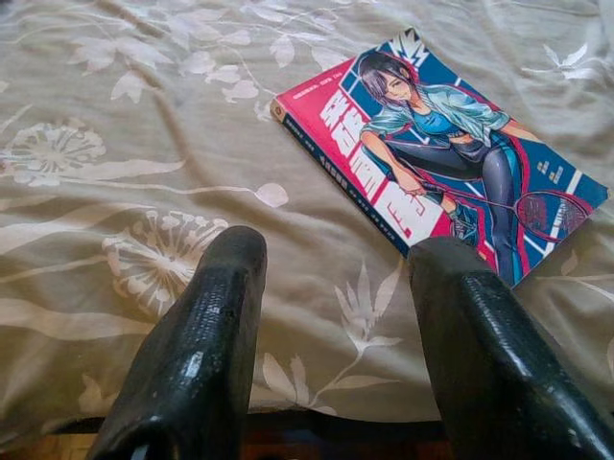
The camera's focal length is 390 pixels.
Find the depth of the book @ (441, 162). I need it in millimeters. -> 271 millimeters
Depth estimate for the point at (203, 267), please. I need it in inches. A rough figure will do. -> 3 inches
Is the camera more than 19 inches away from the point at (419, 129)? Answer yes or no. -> no
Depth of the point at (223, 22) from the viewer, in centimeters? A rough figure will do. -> 32 centimeters
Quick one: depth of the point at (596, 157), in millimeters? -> 307 millimeters
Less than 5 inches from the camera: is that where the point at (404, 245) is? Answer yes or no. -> no
